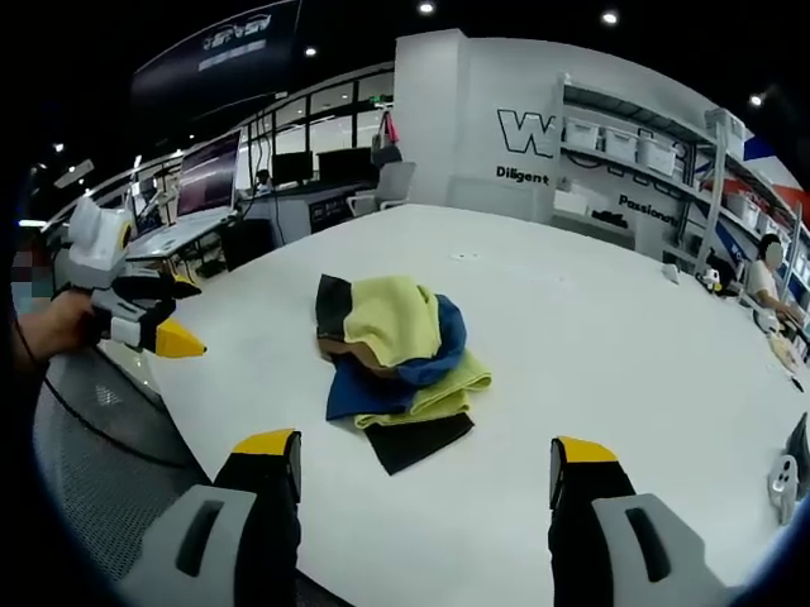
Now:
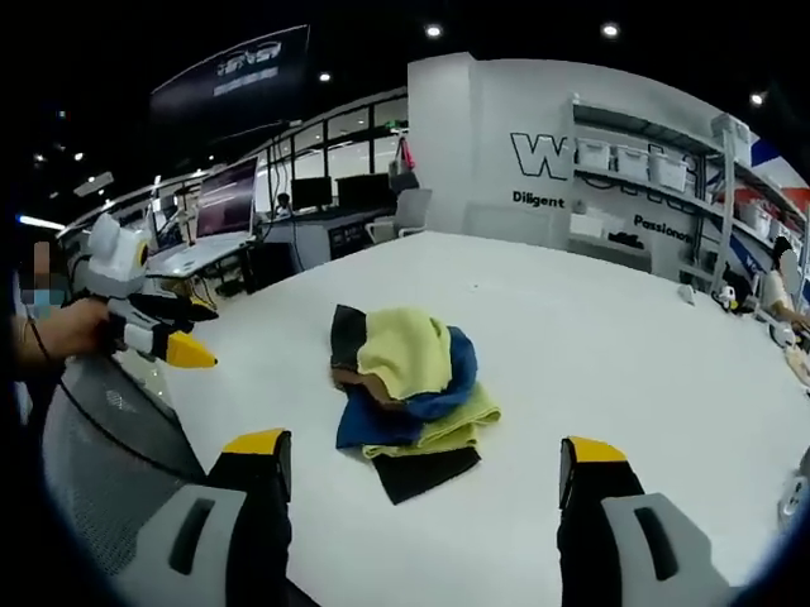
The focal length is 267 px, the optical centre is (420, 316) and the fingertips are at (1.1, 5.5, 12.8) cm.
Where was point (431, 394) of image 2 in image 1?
[422, 360]
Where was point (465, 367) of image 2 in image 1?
[453, 332]
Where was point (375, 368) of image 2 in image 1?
[363, 336]
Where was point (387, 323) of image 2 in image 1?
[374, 291]
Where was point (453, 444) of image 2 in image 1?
[446, 411]
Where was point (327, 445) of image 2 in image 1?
[317, 418]
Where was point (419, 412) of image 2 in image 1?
[411, 378]
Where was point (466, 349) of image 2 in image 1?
[454, 316]
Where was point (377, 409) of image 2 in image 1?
[369, 376]
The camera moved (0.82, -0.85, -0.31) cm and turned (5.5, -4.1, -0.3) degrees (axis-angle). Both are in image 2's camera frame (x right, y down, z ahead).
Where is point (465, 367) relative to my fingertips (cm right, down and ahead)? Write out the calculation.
In image 1: (453, 332)
Lens distortion: small
With the camera's turn undone = (453, 332) rotated by (-5.5, 4.1, 0.3) degrees = (473, 359)
Parallax in x = 473 - 465 = 8 px, too small to triangulate
Estimated depth: about 28.1 cm
Right of the camera = (x - centre x) * depth / focal length = (465 - 420) * 28.1 / 267 = 4.7 cm
Down from the camera = (y - centre y) * depth / focal length = (367 - 316) * 28.1 / 267 = 5.4 cm
Offset = (right, down, depth) - fingertips = (4.7, 5.4, 28.1) - (1.1, 5.5, 12.8) = (3.6, -0.1, 15.3) cm
Between the fingers? no
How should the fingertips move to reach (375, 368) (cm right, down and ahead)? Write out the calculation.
In image 1: (363, 336)
Lens distortion: small
With the camera's turn undone = (363, 336) rotated by (-5.5, 4.1, 0.3) degrees = (382, 361)
Parallax in x = 382 - 375 = 7 px, too small to triangulate
Estimated depth: about 29.8 cm
Right of the camera: about -5.2 cm
Down from the camera: about 6.0 cm
Offset = (right, down, depth) - fingertips = (-5.2, 6.0, 29.8) - (1.1, 5.5, 12.8) = (-6.3, 0.5, 17.0) cm
Between the fingers? no
